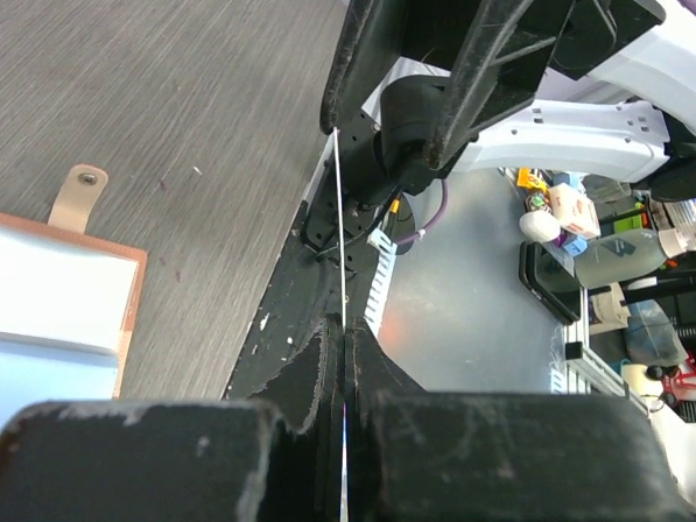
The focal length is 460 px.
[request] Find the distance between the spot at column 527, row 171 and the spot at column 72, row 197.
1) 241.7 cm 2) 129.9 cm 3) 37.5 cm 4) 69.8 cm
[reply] 4)
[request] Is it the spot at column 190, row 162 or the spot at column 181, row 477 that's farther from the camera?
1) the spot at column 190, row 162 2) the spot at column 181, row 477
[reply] 1)
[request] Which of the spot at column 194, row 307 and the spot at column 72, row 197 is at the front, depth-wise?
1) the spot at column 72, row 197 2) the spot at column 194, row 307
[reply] 1)
